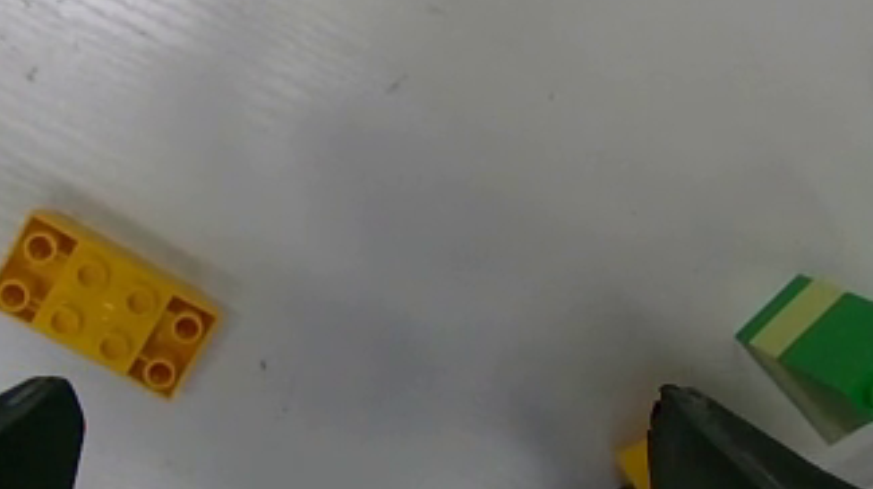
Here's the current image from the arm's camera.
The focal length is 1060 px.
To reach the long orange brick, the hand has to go left.
